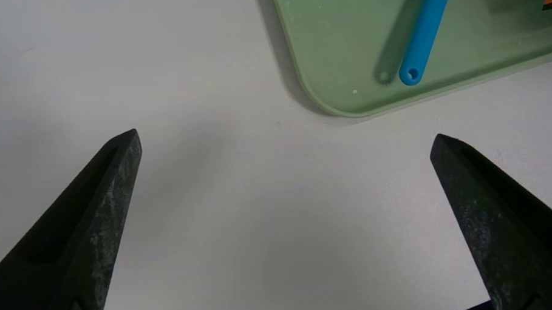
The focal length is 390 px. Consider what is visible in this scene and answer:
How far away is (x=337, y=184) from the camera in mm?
246

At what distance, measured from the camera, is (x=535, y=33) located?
0.891 feet

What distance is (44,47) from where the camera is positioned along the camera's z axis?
0.706ft

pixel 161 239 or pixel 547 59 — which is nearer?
pixel 161 239

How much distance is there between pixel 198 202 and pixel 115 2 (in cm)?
12.7

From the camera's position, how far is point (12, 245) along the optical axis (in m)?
0.21

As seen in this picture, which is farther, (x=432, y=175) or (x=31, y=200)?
(x=432, y=175)

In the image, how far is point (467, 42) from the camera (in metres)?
0.26

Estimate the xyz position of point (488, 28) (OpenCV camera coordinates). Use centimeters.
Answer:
(14.0, -8.3, 26.5)

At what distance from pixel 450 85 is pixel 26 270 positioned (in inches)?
9.68

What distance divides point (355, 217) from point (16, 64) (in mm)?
219

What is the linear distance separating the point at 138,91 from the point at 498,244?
196 mm

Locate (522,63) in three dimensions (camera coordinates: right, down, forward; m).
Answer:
(0.156, -0.058, 0.256)

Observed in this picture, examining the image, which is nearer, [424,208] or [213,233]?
[213,233]

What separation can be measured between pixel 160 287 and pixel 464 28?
0.825 feet

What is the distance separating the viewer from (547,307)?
77mm

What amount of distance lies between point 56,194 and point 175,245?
0.07 metres

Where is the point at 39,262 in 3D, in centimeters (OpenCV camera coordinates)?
(-4.6, 2.1, 7.3)

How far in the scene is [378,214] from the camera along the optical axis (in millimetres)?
251

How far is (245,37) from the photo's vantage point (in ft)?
0.78

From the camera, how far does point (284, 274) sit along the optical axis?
0.24 m
